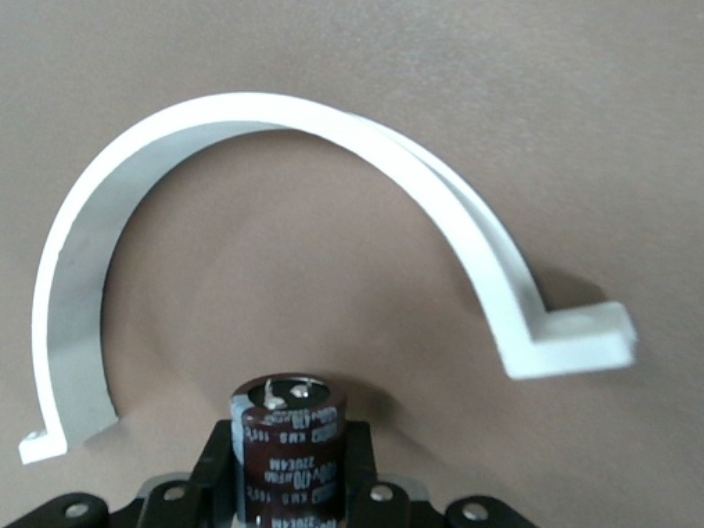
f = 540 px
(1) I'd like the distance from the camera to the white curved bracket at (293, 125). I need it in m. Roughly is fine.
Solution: 0.13 meters
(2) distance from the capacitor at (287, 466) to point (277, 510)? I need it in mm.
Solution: 12 millimeters
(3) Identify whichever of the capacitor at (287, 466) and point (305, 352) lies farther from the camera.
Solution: point (305, 352)
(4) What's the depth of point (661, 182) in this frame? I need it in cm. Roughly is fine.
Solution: 13 centimeters
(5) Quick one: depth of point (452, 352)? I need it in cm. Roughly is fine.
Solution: 15 centimeters
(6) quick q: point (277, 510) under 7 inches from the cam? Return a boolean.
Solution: true
